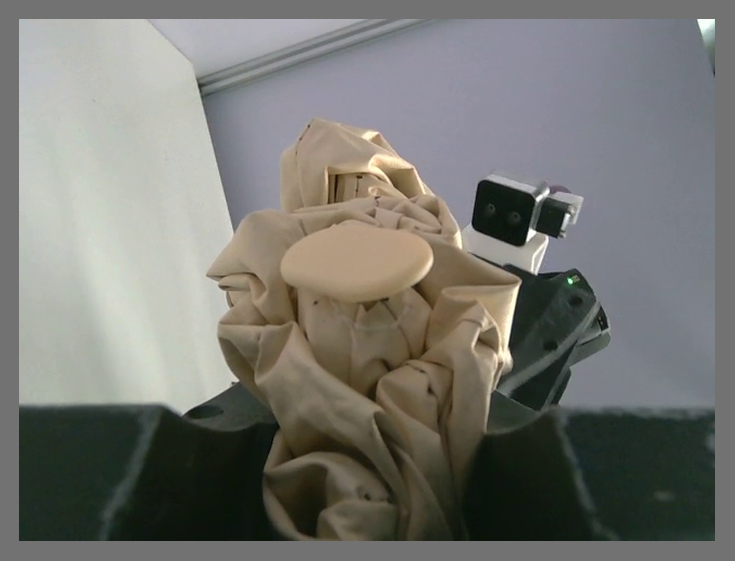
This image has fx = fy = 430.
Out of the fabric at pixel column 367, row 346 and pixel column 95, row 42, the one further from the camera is pixel column 95, row 42.
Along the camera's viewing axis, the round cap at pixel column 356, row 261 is 8.5 cm out.
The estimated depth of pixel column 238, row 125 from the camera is 87.6 cm.
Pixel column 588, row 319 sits 25.8 cm from the camera.
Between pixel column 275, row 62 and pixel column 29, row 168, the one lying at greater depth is pixel column 275, row 62.
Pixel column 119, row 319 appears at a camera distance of 43.4 cm.
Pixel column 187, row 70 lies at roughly 75.9 cm from the camera.
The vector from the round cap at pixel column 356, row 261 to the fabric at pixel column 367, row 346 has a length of 1.7 cm.
